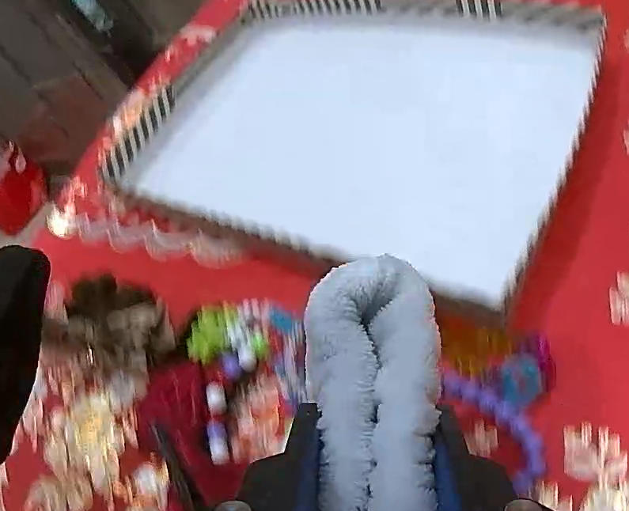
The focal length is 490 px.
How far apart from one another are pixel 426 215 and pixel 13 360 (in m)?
0.221

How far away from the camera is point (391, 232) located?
26.4 cm

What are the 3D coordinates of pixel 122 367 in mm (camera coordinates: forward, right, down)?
(298, -128, 71)

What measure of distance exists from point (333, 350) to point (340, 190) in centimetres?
19.5

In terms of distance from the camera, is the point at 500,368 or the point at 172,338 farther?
the point at 172,338

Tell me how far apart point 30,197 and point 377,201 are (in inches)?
99.09

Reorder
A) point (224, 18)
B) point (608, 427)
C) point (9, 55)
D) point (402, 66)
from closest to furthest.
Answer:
point (608, 427) < point (402, 66) < point (224, 18) < point (9, 55)

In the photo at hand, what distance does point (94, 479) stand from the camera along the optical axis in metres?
0.262

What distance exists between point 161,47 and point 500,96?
1.175m

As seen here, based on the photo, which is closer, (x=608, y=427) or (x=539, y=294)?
(x=608, y=427)

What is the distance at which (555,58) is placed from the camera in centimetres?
28.7

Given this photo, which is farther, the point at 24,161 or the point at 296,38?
the point at 24,161

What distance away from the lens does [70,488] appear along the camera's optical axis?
26.7 centimetres

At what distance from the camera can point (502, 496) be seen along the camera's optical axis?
0.072 metres

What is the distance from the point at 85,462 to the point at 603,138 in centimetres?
37.9

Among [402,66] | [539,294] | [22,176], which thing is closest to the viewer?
[539,294]

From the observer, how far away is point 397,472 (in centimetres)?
9.0

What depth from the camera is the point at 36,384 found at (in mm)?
332

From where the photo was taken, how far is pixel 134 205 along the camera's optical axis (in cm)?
36.2

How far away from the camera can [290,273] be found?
0.919 feet

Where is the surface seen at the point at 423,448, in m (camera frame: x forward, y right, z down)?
(0.091, 0.022, 0.039)

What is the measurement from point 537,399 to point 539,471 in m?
0.034

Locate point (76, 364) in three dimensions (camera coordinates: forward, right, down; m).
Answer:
(0.320, -0.176, 0.075)
